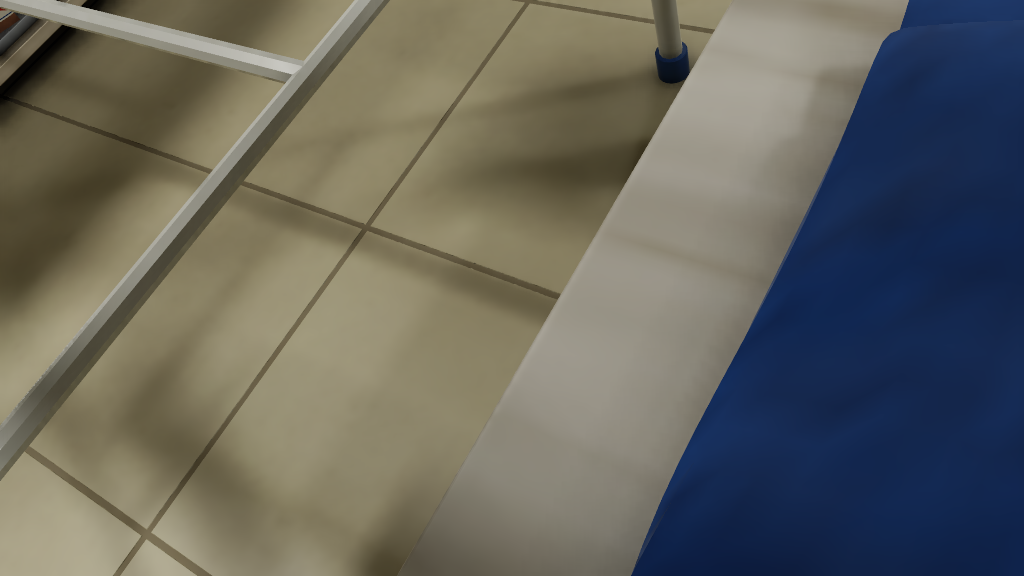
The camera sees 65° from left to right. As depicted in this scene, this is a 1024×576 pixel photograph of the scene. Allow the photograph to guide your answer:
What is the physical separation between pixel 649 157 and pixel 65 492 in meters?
0.584

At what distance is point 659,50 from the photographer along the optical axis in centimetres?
69.0

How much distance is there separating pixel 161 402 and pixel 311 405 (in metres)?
0.141

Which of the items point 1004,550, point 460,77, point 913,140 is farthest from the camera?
point 460,77

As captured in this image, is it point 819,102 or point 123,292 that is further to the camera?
point 123,292

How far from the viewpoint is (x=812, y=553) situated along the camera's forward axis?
16.7 cm

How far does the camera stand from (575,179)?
26.68 inches

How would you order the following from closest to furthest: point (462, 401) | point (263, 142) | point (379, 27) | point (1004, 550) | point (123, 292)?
point (1004, 550) → point (123, 292) → point (263, 142) → point (462, 401) → point (379, 27)

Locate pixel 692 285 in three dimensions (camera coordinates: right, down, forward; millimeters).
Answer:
(56, -1, 249)

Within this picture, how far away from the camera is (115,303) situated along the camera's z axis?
305 millimetres

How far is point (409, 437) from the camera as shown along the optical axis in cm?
58.9

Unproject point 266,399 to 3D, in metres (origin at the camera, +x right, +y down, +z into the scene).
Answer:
(-0.196, 0.089, 0.641)

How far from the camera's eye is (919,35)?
0.771 ft

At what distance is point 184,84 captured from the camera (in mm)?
899

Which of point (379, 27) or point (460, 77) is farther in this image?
point (379, 27)

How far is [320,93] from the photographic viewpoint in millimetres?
827

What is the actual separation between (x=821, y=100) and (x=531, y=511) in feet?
0.555

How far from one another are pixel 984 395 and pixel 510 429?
0.123 metres

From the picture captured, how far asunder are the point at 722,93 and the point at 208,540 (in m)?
0.494

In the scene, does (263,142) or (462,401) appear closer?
(263,142)

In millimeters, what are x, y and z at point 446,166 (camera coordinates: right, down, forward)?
(-59, -110, 725)

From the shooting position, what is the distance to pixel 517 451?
0.235 meters

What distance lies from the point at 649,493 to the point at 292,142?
0.665 meters
